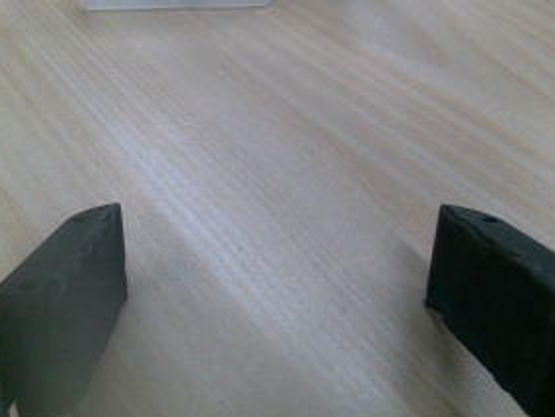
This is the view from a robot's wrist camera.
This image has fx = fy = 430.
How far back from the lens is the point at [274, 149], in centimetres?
The depth is 12.7 centimetres.
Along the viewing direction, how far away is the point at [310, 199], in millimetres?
It's about 119 millimetres away.
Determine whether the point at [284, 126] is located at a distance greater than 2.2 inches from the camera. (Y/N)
Y
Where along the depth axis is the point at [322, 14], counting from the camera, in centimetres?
15.8 centimetres or so.
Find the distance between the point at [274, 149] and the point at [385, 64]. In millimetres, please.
That's roughly 52 millimetres.
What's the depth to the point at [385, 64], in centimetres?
It's 14.7 centimetres away.
